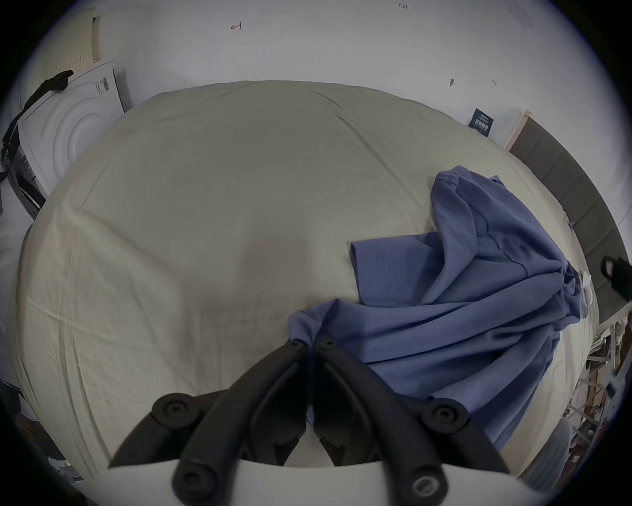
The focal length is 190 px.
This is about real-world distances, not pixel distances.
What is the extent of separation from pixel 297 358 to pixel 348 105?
1.580 ft

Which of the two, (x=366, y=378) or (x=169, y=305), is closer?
(x=366, y=378)

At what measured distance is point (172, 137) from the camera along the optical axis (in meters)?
0.220

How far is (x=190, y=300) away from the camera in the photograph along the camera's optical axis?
111 millimetres

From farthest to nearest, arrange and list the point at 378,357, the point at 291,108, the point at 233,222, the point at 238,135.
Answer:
the point at 291,108 → the point at 238,135 → the point at 233,222 → the point at 378,357

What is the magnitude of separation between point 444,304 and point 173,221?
0.780 ft

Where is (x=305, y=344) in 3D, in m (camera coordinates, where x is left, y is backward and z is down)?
(0.005, -0.096, 0.049)

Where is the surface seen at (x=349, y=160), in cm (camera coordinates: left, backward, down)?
(-4.1, -21.2, -11.0)

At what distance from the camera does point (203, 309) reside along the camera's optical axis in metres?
0.109

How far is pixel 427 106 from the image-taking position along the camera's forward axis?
23.81 inches

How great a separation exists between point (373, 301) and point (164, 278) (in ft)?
0.508

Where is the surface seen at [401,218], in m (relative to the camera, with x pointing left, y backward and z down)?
(-0.083, -0.172, -0.033)

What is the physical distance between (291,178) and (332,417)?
19.1cm

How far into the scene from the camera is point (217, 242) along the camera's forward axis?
0.136 metres

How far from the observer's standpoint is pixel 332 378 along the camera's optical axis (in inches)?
2.77

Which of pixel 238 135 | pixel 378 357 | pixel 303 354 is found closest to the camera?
pixel 303 354

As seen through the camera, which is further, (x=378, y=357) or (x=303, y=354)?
(x=378, y=357)

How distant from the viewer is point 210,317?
108 mm

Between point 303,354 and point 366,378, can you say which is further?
point 303,354

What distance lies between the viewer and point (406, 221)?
0.172m

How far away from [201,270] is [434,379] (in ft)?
0.610

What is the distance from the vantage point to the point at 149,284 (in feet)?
0.360

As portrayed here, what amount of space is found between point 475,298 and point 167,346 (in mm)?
247
